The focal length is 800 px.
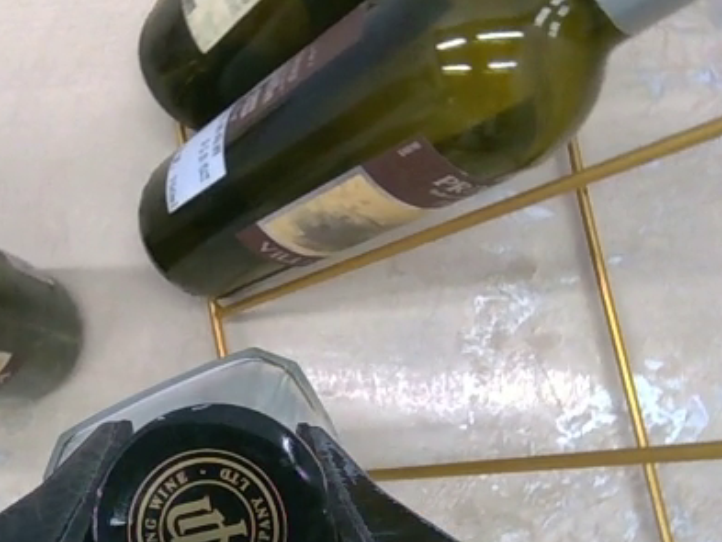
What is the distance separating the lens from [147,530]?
10.0 cm

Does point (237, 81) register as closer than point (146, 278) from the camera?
Yes

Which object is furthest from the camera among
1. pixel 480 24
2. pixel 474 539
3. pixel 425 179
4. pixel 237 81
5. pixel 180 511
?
pixel 474 539

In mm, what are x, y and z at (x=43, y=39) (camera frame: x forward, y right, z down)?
(435, -178, -130)

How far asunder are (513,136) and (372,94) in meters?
0.04

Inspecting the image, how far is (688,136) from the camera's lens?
0.783ft

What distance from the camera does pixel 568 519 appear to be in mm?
390

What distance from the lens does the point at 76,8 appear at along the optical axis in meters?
0.44

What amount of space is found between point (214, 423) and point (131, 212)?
13.13 inches

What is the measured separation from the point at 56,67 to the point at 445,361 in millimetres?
264

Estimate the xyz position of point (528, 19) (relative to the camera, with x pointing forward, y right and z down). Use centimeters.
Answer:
(24.0, 4.5, -6.9)

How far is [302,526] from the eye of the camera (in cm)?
10.2

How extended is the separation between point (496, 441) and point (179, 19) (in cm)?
24.5

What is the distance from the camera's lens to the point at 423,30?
9.77 inches

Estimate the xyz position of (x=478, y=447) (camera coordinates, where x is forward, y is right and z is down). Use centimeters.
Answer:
(39.6, 5.5, 8.6)

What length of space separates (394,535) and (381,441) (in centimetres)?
30.7

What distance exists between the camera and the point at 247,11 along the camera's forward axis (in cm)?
32.3

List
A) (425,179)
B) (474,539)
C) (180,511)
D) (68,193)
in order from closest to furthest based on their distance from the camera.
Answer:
(180,511) → (425,179) → (474,539) → (68,193)

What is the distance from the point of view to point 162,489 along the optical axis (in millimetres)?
101

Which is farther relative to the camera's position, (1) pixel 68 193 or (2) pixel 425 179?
(1) pixel 68 193

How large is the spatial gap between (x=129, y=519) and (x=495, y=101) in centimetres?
18.2

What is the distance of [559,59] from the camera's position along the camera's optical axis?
243 millimetres

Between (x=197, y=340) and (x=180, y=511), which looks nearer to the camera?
(x=180, y=511)
